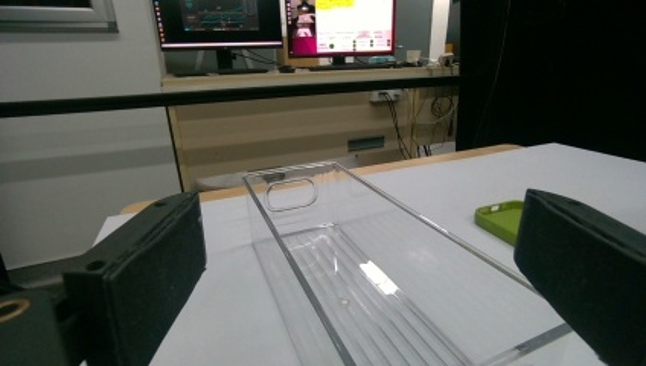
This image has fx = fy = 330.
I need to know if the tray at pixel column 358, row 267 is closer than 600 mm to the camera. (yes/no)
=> Yes
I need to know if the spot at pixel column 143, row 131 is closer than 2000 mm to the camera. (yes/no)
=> Yes
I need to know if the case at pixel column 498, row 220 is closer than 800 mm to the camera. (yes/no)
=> Yes
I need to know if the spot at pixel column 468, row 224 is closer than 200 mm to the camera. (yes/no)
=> No
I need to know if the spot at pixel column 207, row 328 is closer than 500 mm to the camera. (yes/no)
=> Yes
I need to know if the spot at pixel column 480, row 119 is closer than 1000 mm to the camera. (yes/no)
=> No
